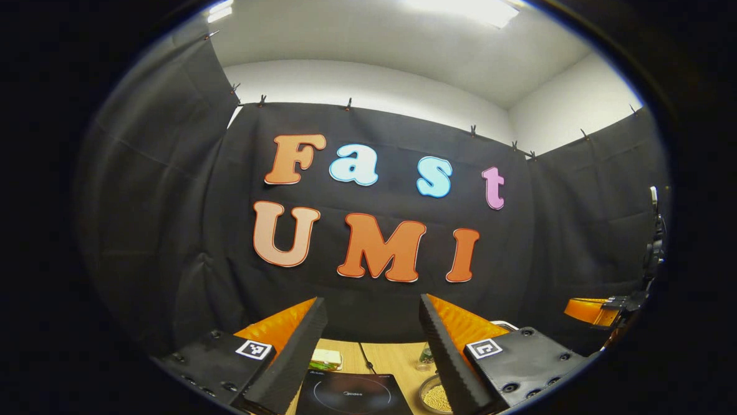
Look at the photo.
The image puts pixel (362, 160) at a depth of 92.6 centimetres.
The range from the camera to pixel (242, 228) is 76.7 centimetres.
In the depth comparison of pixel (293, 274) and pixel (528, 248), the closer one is pixel (293, 274).
